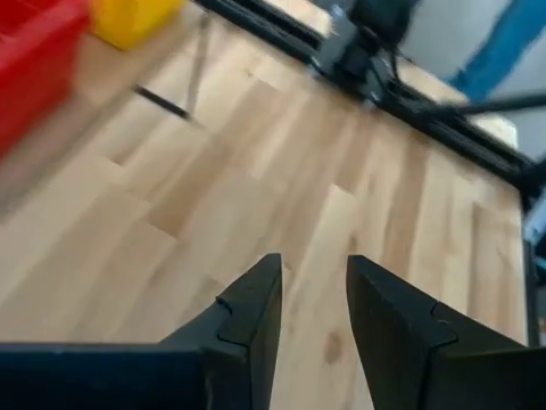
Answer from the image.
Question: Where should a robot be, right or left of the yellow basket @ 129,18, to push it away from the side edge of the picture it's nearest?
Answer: left

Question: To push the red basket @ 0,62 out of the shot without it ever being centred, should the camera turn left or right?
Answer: right

